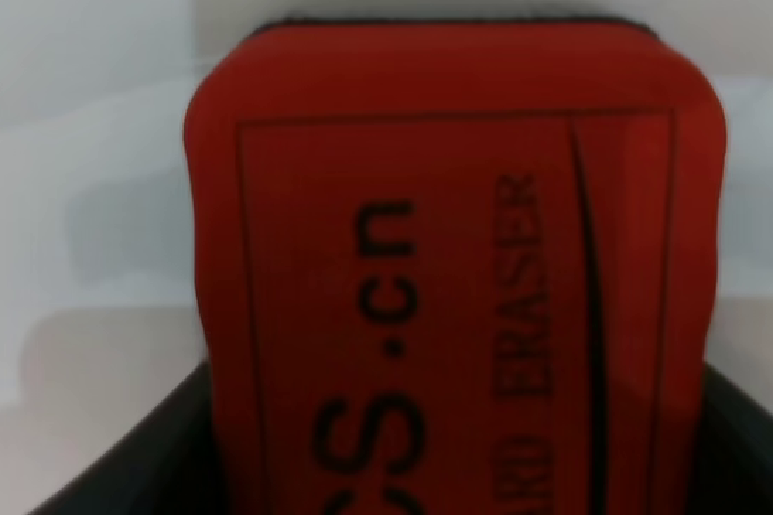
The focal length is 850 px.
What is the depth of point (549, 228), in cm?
9.4
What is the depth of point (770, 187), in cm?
11.4
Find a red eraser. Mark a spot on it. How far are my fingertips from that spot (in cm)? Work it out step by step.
Where the fingertips would meet: at (447, 390), depth ≈ 12.4 cm
Red eraser: at (455, 221), depth ≈ 9.3 cm
Forward = object depth − fingertip depth = 9.3 − 12.4 = -3.1 cm
Right of the fingertips ≈ 0.0 cm
Down from the fingertips ≈ -2.6 cm
Distance = √(forward² + right² + down²) = √((-3.1)² + 0.0² + (-2.6)²) = 4.0 cm
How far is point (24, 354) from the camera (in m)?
0.120
